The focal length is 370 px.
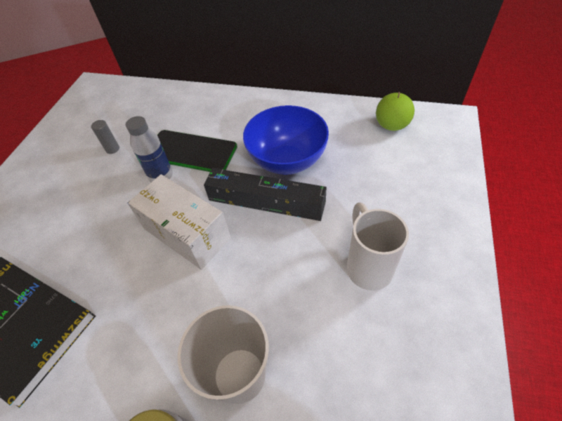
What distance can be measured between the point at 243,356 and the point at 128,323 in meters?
0.165

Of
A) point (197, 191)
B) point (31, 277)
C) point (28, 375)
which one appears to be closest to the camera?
point (28, 375)

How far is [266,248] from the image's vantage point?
21.88 inches

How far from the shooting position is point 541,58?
210.5cm

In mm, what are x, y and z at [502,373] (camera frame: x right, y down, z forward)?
(258, 190, 437)

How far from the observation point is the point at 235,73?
0.937 m

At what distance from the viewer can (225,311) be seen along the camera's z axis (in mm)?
395

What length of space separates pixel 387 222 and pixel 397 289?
98 millimetres

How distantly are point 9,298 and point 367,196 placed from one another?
538mm

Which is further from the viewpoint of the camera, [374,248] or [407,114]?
[407,114]

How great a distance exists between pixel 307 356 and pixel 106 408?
24.4 centimetres

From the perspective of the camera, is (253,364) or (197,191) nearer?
(253,364)

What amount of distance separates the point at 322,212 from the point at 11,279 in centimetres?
45.8

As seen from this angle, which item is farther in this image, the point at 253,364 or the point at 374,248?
the point at 374,248

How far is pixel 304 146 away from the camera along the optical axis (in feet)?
2.193

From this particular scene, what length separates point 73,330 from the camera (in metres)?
0.480

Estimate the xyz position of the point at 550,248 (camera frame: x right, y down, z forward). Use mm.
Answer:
(1011, 144, 1406)

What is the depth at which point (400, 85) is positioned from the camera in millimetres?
864

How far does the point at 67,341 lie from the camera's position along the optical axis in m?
0.481

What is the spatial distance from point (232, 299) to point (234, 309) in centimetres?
12.3

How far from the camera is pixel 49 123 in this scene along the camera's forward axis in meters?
0.761

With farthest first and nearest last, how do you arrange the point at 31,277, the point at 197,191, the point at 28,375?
1. the point at 197,191
2. the point at 31,277
3. the point at 28,375

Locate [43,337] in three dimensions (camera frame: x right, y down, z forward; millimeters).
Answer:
(-303, 161, 477)
